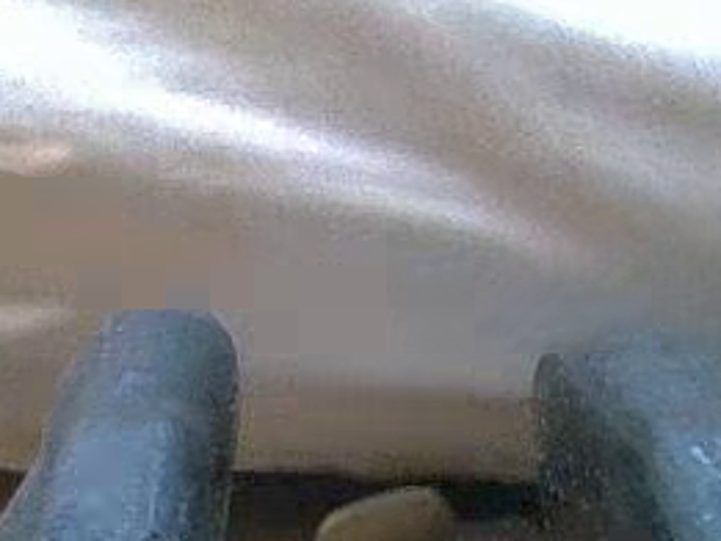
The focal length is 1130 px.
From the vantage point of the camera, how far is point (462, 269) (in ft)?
0.552

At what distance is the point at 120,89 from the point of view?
0.505 ft

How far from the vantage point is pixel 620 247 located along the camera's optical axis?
6.48 inches

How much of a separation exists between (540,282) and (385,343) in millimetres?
28

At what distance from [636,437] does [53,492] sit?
38 mm

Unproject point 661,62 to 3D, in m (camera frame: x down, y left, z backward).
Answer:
(-0.028, -0.040, -0.154)

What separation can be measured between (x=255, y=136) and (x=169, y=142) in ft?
0.039

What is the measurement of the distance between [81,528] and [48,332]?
12.5cm

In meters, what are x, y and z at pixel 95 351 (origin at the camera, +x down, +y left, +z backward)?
(0.006, 0.021, -0.088)

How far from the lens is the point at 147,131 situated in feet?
0.513

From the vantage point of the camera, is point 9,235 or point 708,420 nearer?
point 708,420

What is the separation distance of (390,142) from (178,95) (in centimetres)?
3.0

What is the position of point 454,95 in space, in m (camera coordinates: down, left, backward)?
(-0.024, -0.012, -0.155)

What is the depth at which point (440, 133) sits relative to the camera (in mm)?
157

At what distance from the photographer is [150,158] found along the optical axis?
0.519ft

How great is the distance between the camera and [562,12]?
0.153 m

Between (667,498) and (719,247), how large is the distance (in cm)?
10.2

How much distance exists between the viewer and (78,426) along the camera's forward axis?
0.242 ft

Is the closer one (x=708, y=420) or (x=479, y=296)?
(x=708, y=420)

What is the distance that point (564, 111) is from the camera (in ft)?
0.512
